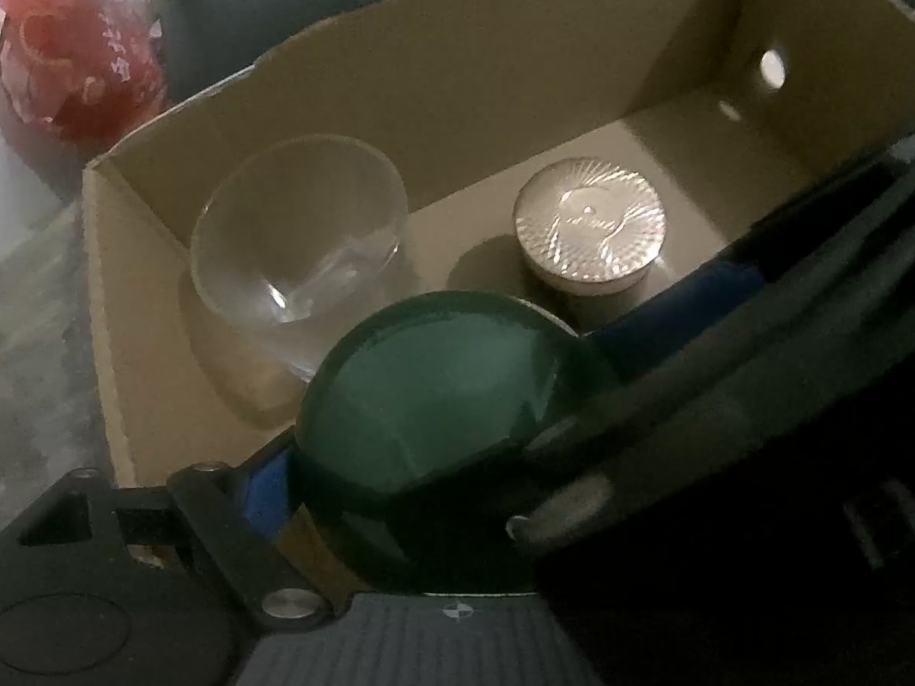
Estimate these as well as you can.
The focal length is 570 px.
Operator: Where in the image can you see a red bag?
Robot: (71, 60)
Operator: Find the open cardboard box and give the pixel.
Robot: (535, 30)
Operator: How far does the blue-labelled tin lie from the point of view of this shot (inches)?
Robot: No blue-labelled tin in view
